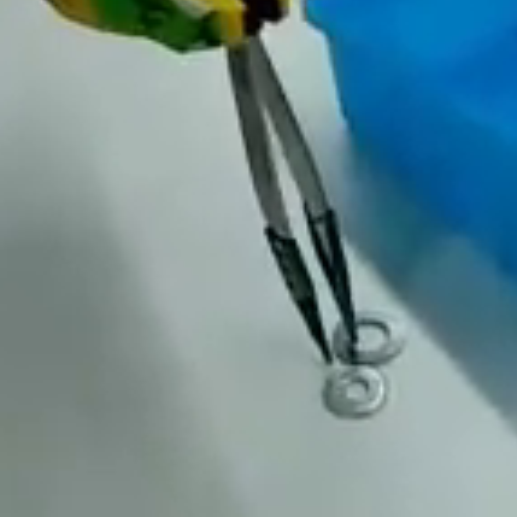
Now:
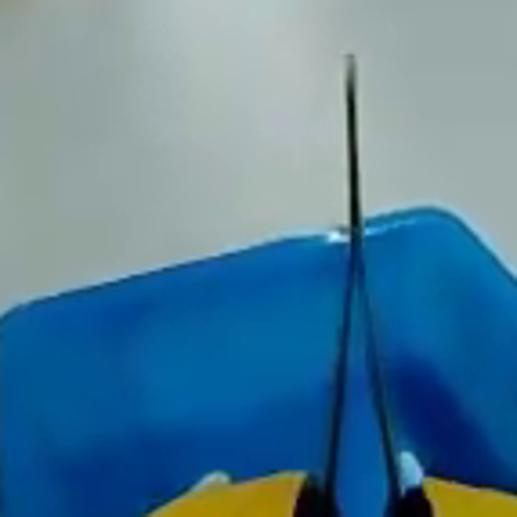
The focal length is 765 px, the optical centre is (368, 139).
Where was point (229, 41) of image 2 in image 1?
out of view
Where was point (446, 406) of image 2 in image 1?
out of view
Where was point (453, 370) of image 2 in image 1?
out of view
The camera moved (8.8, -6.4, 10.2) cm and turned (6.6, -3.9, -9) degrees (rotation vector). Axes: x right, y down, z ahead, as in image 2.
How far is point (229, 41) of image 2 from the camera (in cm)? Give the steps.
Same point in image 1: out of view, so can't triangulate
Estimated depth ≈ 48.3 cm
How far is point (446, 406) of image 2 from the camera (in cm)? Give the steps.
Same point in image 1: out of view, so can't triangulate
Estimated depth ≈ 19.9 cm
